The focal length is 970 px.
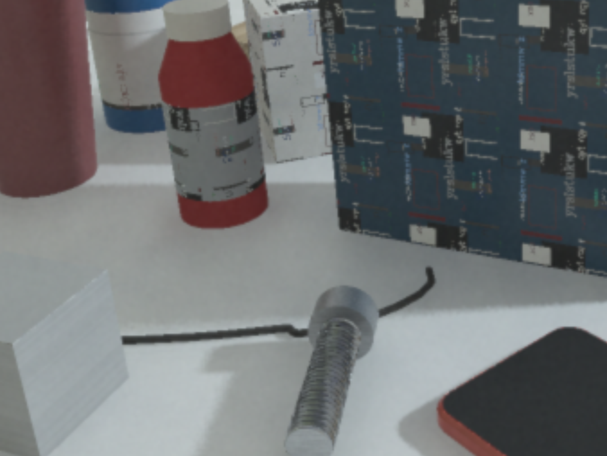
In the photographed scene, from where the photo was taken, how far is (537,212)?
0.402m

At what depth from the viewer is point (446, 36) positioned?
38.5 centimetres

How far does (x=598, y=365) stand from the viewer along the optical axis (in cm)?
33.8

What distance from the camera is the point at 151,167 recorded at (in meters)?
0.548

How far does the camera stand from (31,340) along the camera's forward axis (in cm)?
32.8

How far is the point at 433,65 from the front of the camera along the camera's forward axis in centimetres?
39.4

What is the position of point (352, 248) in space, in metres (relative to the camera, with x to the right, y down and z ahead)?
(0.023, 0.009, 0.445)

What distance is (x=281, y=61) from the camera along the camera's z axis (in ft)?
1.670

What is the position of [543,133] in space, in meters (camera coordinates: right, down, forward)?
(0.097, -0.038, 0.383)

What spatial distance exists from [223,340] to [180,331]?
20mm

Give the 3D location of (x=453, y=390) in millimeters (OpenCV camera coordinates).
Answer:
(52, 55, 336)

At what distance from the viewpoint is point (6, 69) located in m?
0.488

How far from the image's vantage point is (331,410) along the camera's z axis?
0.320m
